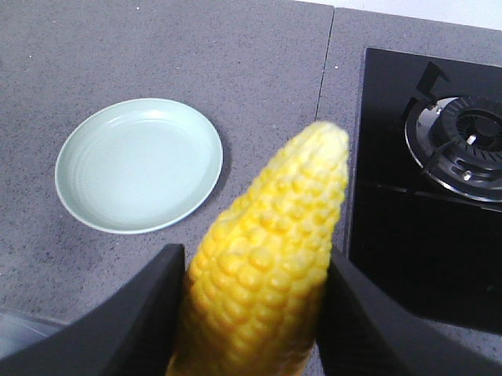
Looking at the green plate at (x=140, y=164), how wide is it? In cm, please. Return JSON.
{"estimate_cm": 19.7}
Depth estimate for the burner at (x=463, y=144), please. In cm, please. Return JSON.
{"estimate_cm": 47.9}
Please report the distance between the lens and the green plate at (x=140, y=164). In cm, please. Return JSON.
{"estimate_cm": 48.8}
